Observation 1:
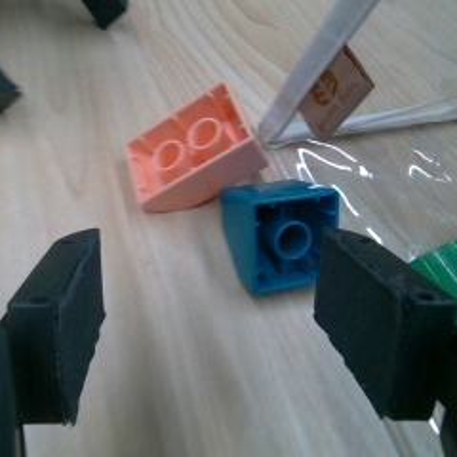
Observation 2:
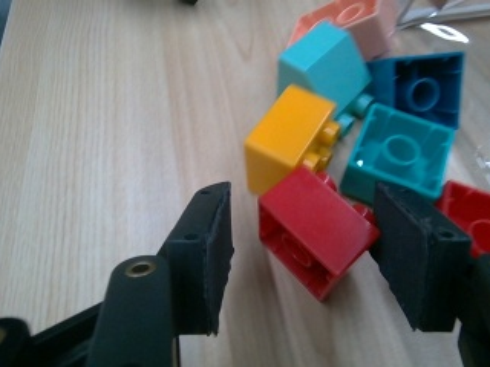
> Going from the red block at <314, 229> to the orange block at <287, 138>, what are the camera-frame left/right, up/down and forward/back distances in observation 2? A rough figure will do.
left by 5 millimetres, up by 26 millimetres, forward by 29 millimetres
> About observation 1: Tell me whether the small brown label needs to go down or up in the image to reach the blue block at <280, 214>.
down
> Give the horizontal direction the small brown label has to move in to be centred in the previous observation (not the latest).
left
